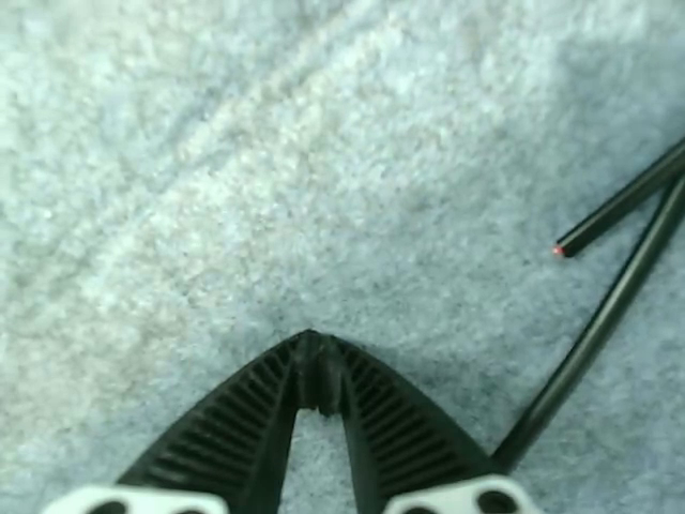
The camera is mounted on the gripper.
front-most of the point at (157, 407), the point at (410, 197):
The point at (410, 197).
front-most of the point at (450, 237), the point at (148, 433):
The point at (450, 237).
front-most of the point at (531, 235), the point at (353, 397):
The point at (353, 397).
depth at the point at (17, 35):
11.9 centimetres.
